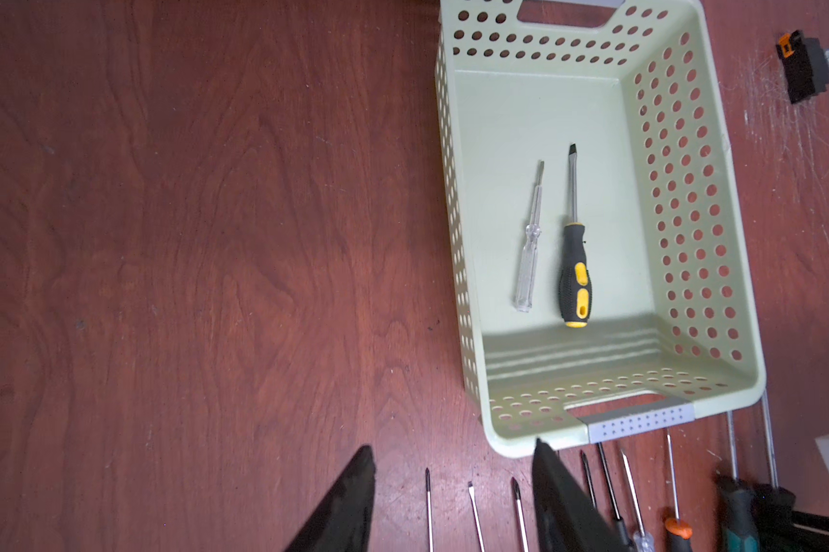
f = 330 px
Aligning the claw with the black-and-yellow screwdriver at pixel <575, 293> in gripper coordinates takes 97 millimetres right and 53 millimetres down.
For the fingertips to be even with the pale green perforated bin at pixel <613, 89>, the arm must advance 307 millimetres.
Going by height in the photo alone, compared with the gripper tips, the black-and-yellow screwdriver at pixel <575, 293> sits higher.
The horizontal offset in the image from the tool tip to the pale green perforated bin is 157 millimetres right.
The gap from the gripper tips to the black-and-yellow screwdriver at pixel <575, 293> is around 203 millimetres.
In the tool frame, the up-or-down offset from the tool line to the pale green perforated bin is 89 millimetres up.
